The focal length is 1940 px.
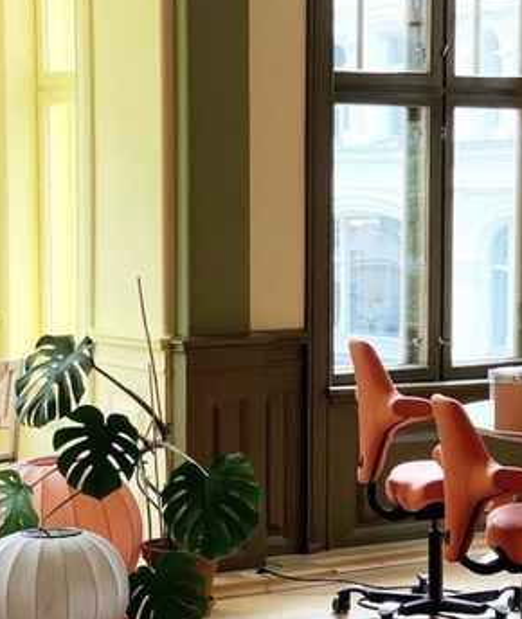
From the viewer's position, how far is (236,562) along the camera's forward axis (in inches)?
281

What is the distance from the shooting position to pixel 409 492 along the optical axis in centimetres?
608

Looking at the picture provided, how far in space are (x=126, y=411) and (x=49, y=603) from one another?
4.48 feet

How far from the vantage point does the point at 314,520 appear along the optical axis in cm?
745

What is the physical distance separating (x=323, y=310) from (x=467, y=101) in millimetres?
1091

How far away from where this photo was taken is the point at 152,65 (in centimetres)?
698

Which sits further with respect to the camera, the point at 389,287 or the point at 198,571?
the point at 389,287

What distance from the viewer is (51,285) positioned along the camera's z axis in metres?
8.14

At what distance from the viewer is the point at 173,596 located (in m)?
5.98

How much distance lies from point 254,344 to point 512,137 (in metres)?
1.62

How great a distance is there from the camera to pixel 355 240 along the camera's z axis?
764 centimetres

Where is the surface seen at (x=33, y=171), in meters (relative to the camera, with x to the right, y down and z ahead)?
(-0.95, -0.58, 8.22)

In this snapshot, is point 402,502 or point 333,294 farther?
point 333,294

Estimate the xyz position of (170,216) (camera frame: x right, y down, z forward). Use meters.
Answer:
(-0.33, -0.33, 7.00)

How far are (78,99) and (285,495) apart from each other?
5.56 ft

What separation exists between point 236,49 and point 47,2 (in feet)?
4.44

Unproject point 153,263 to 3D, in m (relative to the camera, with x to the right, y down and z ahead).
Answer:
(-0.38, -0.16, 7.02)

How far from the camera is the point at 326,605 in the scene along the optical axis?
21.9 feet

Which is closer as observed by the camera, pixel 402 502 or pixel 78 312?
pixel 402 502

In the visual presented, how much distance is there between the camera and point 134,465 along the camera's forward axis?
6.18 meters

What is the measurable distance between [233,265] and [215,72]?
69 cm
